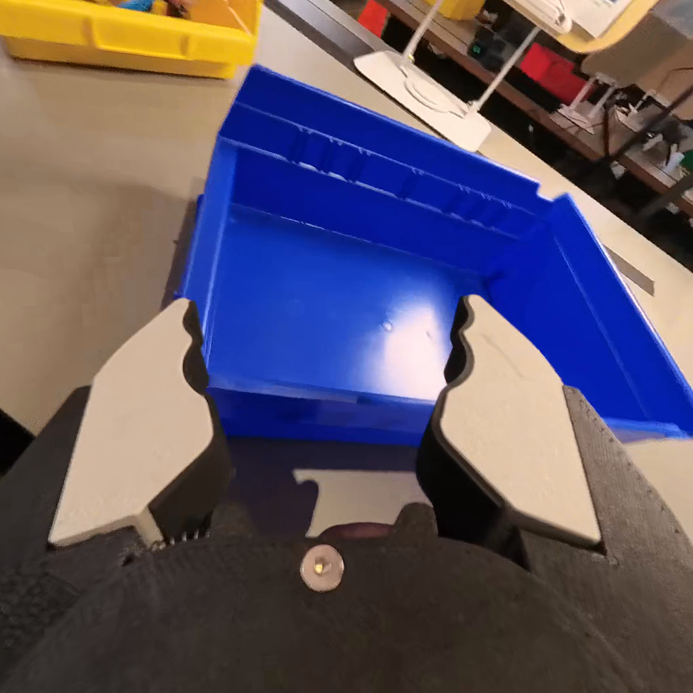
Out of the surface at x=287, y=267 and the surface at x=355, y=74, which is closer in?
the surface at x=287, y=267
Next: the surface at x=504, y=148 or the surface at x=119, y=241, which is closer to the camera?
the surface at x=119, y=241
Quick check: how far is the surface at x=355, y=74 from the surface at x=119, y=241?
45.7 cm
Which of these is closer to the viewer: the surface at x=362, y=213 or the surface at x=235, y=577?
the surface at x=235, y=577
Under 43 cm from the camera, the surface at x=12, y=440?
yes
